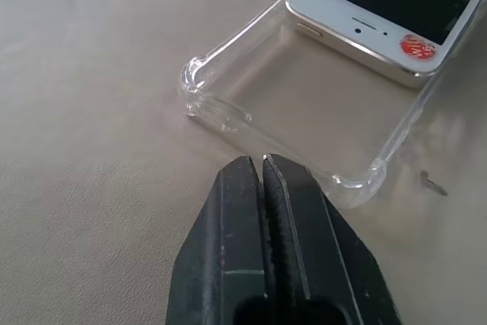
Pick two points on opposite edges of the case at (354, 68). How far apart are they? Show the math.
Physical span ~ 6.2 cm
Edge pixels: (261, 13), (422, 109)
Apparent span = sqrt((422 - 261)**2 + (109 - 13)**2) = 187 px
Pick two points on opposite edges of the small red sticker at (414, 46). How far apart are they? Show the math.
Physical span ~ 1.1 cm
Edge pixels: (401, 40), (434, 56)
Apparent span = sqrt((434 - 401)**2 + (56 - 40)**2) = 37 px
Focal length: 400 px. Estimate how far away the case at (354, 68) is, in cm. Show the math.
Distance = focal length * physical span / apparent span = 400 * 6.2 / 187 = 13.3 cm
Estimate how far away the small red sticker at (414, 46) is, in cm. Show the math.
Distance = focal length * physical span / apparent span = 400 * 1.1 / 37 = 11.9 cm
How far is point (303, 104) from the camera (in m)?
0.122
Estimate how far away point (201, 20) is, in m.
0.139
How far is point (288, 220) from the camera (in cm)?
6.9
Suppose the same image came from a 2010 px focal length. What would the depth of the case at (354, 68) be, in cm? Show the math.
Distance = focal length * physical span / apparent span = 2010 * 6.2 / 187 = 66.6 cm
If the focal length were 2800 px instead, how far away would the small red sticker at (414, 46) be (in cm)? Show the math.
Distance = focal length * physical span / apparent span = 2800 * 1.1 / 37 = 83.2 cm
